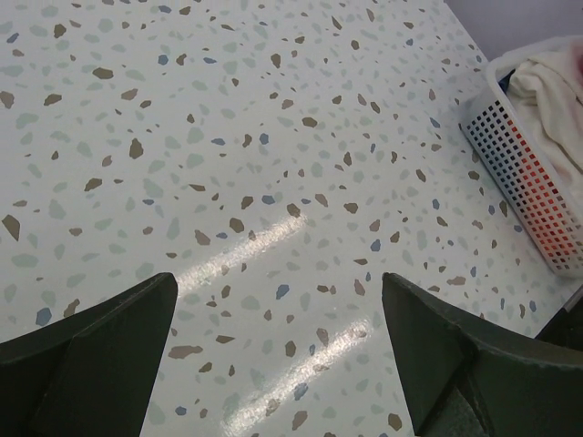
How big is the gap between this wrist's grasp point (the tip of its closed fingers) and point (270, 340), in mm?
242

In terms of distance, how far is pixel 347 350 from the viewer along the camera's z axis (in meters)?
0.39

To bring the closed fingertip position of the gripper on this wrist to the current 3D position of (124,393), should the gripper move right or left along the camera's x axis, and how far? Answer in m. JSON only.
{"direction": "left", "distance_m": 0.042}

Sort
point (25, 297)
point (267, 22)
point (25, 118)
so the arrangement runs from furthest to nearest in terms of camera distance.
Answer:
1. point (267, 22)
2. point (25, 118)
3. point (25, 297)

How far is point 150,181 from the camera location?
0.38 metres

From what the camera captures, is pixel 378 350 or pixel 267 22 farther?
pixel 267 22

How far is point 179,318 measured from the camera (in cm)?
34.8

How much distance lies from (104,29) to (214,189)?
239mm

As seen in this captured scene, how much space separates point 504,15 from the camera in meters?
0.64

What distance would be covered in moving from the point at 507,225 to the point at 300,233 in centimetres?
32.9

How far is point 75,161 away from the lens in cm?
36.3

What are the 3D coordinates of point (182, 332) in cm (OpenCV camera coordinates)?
(-11.2, 10.9, 34.5)

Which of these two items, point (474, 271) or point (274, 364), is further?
point (474, 271)

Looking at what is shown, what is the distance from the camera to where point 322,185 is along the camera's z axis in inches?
17.57

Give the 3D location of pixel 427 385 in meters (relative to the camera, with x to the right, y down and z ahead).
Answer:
(0.037, 0.046, 0.099)

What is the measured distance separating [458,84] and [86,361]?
657 millimetres

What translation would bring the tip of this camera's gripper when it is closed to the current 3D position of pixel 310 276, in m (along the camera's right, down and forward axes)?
(0.023, 0.038, 0.256)

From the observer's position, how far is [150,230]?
14.38 inches

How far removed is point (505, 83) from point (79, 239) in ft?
1.86

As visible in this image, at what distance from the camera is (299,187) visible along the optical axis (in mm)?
435

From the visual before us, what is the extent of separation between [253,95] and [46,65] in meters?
0.23

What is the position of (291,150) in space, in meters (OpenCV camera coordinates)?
(-0.008, -0.089, 0.448)

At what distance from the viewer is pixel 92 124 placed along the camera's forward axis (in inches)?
15.00

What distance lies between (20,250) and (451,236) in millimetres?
494

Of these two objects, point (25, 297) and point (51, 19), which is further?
point (51, 19)

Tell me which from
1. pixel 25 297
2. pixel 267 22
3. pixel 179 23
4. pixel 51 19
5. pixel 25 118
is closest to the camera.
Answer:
pixel 25 297

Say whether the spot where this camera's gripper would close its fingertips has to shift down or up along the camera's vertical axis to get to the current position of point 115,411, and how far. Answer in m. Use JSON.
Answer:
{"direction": "down", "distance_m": 0.028}
